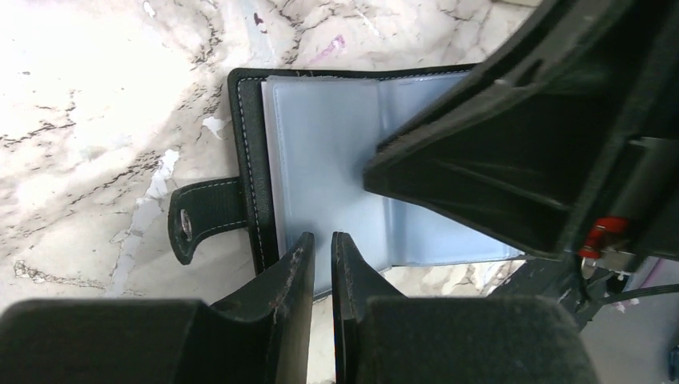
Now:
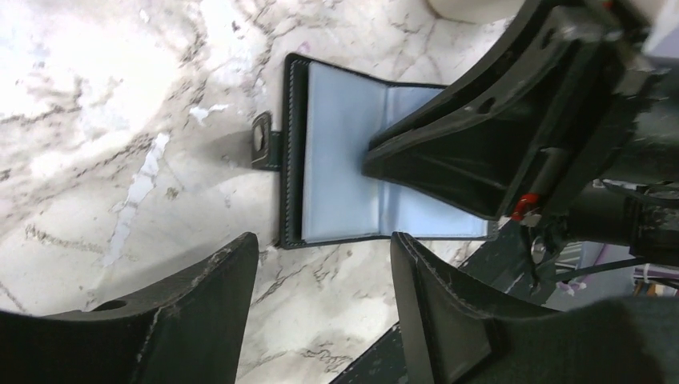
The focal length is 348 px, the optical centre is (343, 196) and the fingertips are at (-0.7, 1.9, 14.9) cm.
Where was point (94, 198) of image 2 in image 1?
[92, 228]
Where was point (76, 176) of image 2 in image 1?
[71, 203]
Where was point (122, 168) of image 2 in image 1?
[124, 192]
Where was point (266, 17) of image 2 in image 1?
[294, 6]
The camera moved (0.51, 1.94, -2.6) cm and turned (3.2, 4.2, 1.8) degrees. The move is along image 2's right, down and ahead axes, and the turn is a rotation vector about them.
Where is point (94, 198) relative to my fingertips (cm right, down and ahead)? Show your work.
In image 1: (92, 228)
Lens distortion: small
With the camera's turn undone = (92, 228) rotated by (-3.2, -4.2, -1.8) degrees = (50, 259)
Disparity in y = 259 - 198 = 61 px
Pixels from centre = 259 - 196 = 63 px
Depth = (focal length × move down - pixels from centre × move ahead) / disparity = (348 × 1.94 - 63 × (-2.6)) / 61 = (675.12 - (-163.8)) / 61 = 838.92 / 61 = 13.8 cm
Right of the camera = (x - centre x) × depth / focal length = (94 - 343) × 13.8 / 348 = -9.9 cm
Down from the camera = (y - centre y) × depth / focal length = (198 - 196) × 13.8 / 348 = 0.1 cm
Offset = (right, down, depth) - fingertips = (-9.9, 0.1, 13.8) - (-0.7, 1.9, 14.9) = (-9.2, -1.8, -1.1) cm
Between the fingers? no
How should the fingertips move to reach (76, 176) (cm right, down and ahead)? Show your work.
In image 1: (71, 203)
Lens distortion: small
With the camera's turn undone = (71, 203) rotated by (-3.2, -4.2, -1.8) degrees = (27, 233)
Disparity in y = 233 - 176 = 57 px
Pixels from centre = 233 - 196 = 37 px
Depth = (focal length × move down - pixels from centre × move ahead) / disparity = (348 × 1.94 - 37 × (-2.6)) / 57 = (675.12 - (-96.2)) / 57 = 771.32 / 57 = 13.5 cm
Right of the camera = (x - centre x) × depth / focal length = (76 - 343) × 13.5 / 348 = -10.4 cm
Down from the camera = (y - centre y) × depth / focal length = (176 - 196) × 13.5 / 348 = -0.8 cm
Offset = (right, down, depth) - fingertips = (-10.4, -0.8, 13.5) - (-0.7, 1.9, 14.9) = (-9.7, -2.7, -1.4) cm
Between the fingers? no
